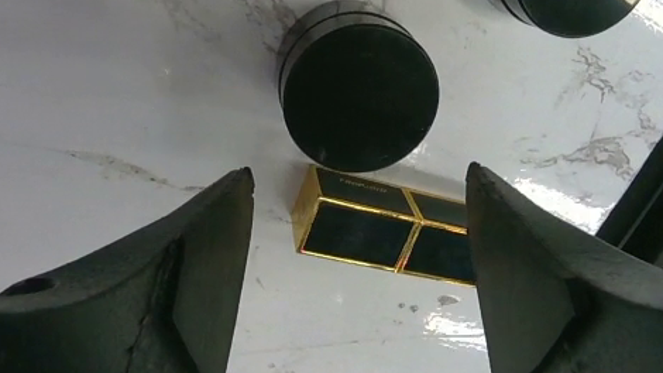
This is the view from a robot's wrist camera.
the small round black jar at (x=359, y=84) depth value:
15 centimeters
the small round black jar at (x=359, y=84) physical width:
5 centimeters
